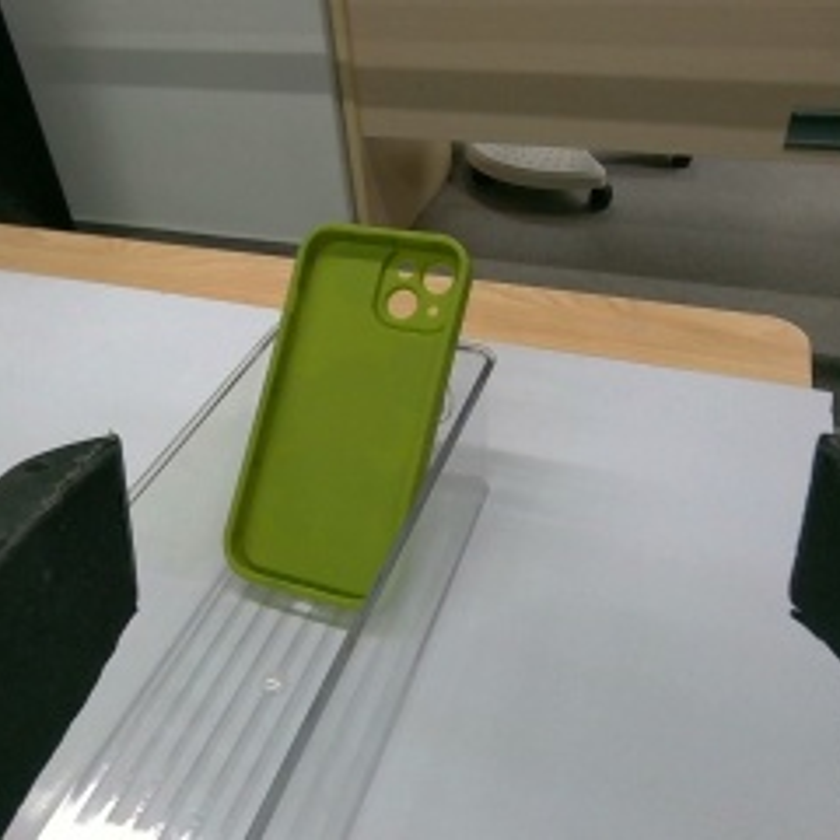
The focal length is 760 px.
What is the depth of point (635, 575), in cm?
30.2
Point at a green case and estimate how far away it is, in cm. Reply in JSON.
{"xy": [379, 285], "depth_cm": 32.2}
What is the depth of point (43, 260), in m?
0.608
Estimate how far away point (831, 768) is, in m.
0.239
